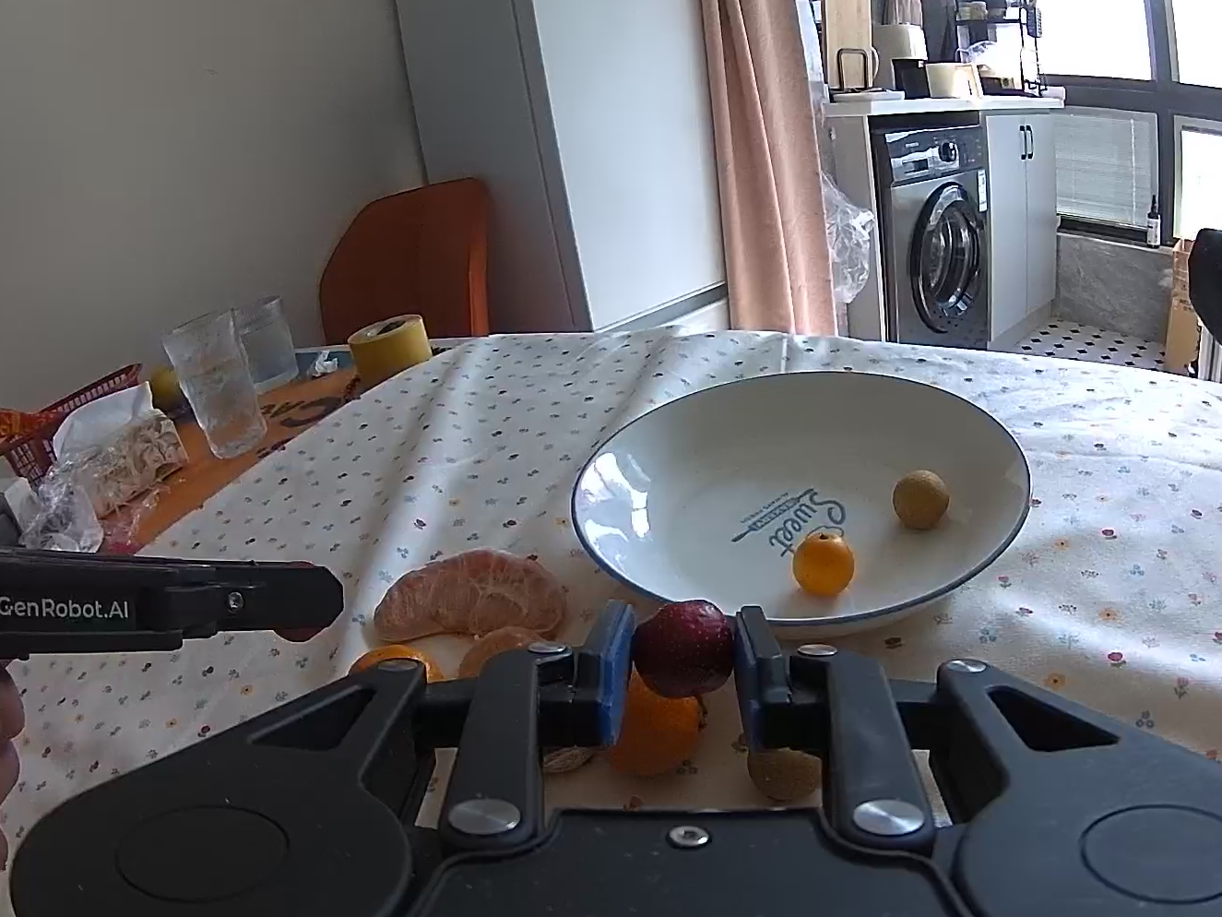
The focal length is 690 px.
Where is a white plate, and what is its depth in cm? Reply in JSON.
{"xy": [595, 491], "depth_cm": 32.2}
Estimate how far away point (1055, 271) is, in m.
2.448
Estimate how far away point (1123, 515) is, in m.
0.288
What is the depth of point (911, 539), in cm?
30.0
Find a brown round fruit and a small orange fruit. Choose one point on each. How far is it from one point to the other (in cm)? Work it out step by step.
Brown round fruit: at (922, 500), depth ~ 29.7 cm
Small orange fruit: at (823, 565), depth ~ 26.8 cm
Difference in the image plane ~ 5.7 cm
Depth difference = 29.7 - 26.8 = 2.9 cm
Distance = sqrt(difference in the image plane**2 + depth difference**2) = sqrt(5.7**2 + 2.9**2) = 6.4 cm
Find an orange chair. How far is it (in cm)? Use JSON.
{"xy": [420, 256], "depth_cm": 121.3}
